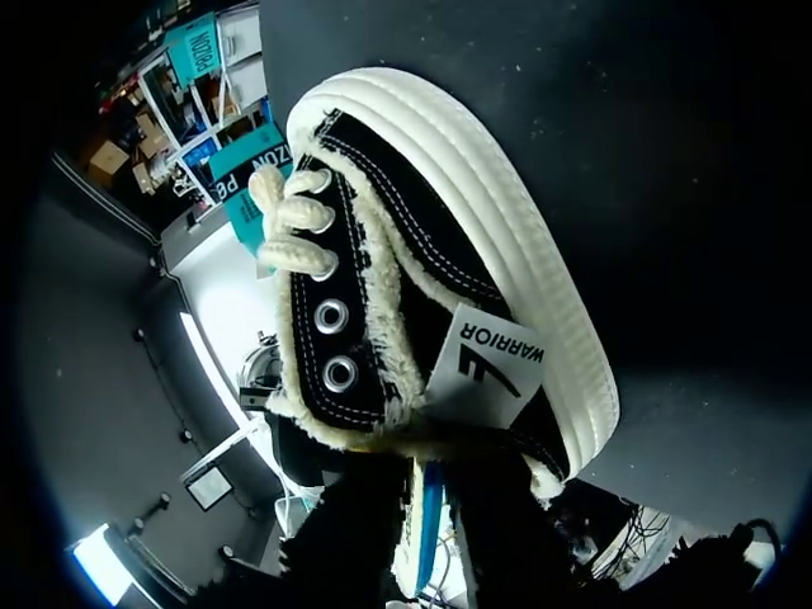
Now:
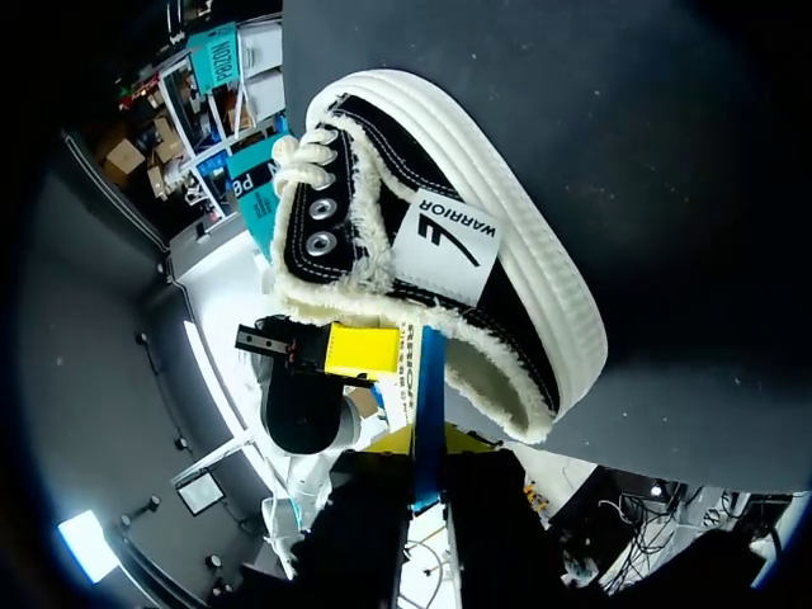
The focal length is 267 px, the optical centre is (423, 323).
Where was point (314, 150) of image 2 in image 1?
[302, 207]
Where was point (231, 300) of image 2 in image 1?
[225, 289]
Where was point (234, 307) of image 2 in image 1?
[229, 297]
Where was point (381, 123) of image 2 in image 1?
[391, 167]
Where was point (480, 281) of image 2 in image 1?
[518, 408]
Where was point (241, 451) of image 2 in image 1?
[246, 438]
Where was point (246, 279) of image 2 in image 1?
[239, 269]
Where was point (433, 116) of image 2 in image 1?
[464, 161]
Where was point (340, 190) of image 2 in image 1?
[349, 285]
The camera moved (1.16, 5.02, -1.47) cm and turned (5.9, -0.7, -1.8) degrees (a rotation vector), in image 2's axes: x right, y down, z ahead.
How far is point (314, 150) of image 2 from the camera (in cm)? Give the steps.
Same point in image 1: (302, 207)
Lens distortion: too large to triangulate
Depth by eye ≈ 10.3 cm
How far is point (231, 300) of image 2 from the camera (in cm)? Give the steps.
Same point in image 1: (225, 289)
Lens distortion: too large to triangulate
Depth by eye ≈ 278.1 cm
